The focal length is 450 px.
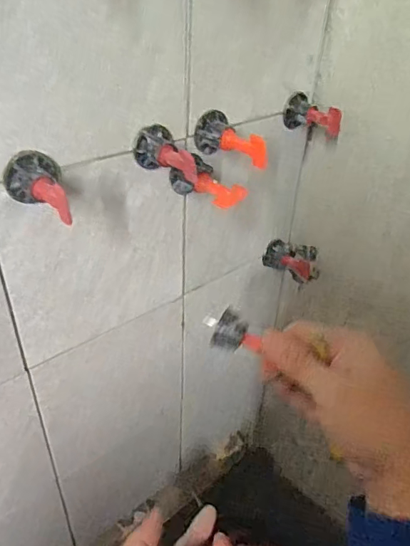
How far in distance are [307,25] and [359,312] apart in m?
0.276

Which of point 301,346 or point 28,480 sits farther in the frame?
point 28,480

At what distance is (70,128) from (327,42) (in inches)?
10.07

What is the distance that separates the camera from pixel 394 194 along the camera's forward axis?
16.02 inches

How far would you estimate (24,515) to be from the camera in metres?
0.421

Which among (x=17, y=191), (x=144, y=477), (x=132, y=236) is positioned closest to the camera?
(x=17, y=191)

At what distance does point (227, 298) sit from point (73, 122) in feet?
0.826

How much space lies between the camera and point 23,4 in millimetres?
230

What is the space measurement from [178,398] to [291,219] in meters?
0.235

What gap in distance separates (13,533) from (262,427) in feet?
1.291

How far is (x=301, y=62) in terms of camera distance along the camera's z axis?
39.5 centimetres

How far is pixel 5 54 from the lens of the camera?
235mm

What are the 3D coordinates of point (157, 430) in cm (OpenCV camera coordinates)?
(-5.3, 17.6, 50.5)

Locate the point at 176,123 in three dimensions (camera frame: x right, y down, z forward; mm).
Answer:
(-21, -108, 330)

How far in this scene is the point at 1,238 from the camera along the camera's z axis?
28.2 cm

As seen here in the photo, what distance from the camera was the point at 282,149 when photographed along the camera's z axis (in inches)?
16.81

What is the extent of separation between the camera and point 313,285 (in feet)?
1.668

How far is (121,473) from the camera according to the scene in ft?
1.636

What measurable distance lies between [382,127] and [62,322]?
31.0cm

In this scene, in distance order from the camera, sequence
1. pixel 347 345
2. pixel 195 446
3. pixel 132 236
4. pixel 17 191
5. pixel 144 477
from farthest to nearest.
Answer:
1. pixel 195 446
2. pixel 144 477
3. pixel 132 236
4. pixel 347 345
5. pixel 17 191

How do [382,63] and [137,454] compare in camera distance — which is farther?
[137,454]

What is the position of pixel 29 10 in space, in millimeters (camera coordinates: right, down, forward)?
(-90, -135, 233)

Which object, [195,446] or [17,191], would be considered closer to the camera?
[17,191]
